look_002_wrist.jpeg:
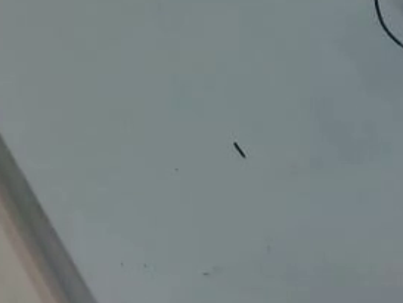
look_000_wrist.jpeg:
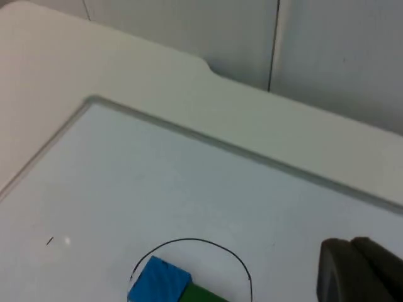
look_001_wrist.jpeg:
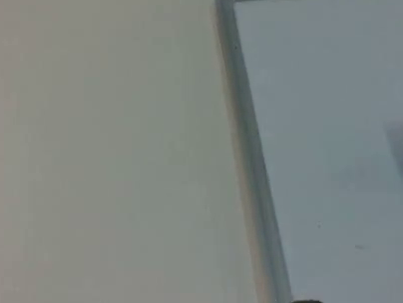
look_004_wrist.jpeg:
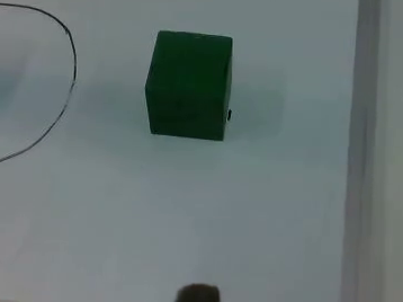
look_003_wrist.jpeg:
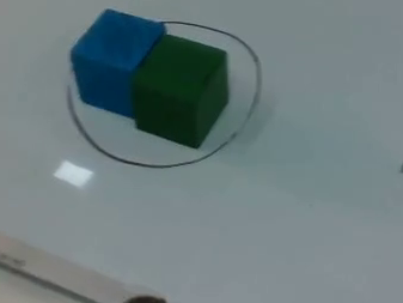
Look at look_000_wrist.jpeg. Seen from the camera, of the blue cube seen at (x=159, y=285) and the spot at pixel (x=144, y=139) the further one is the spot at pixel (x=144, y=139).
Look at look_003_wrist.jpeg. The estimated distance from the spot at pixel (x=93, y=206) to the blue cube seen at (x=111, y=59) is 9.8 centimetres.
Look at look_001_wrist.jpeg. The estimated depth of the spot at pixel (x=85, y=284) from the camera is 41.0 centimetres.
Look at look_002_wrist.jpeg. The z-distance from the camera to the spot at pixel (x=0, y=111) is 51.3 centimetres.
